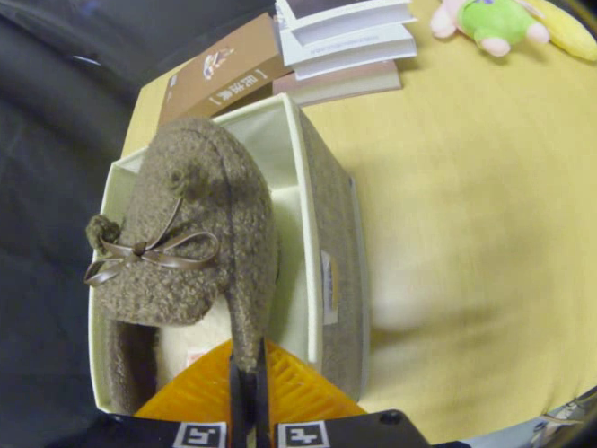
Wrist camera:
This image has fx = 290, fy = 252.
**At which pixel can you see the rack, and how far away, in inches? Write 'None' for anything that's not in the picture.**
None

